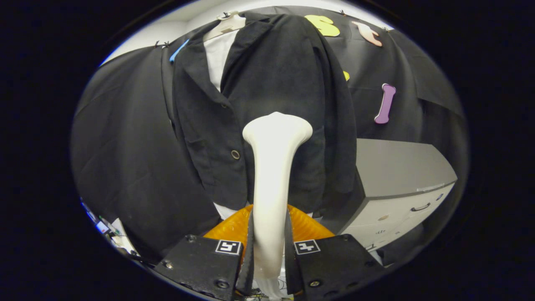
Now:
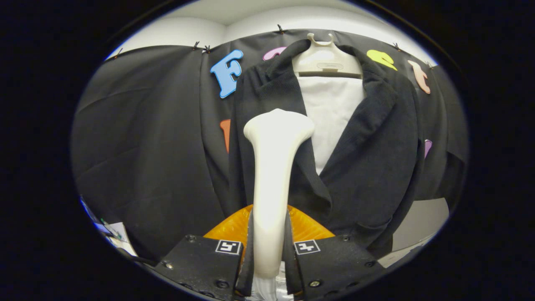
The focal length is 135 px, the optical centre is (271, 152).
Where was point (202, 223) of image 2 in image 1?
[186, 198]
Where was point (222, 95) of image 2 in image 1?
hidden
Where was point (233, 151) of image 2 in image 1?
[174, 102]
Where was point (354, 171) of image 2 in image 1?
[242, 81]
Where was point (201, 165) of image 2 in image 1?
[171, 140]
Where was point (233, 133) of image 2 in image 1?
[173, 90]
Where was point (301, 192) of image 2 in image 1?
[209, 110]
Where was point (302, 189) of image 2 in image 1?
[209, 107]
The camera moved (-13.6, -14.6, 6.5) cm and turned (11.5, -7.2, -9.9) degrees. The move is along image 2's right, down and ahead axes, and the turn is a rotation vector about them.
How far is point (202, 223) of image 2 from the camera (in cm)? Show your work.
In image 1: (186, 198)
Lens distortion: too large to triangulate
Depth by eye ~ 82.1 cm
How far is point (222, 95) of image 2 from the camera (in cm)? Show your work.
In image 1: hidden, so can't triangulate
Depth by eye ~ 70.8 cm
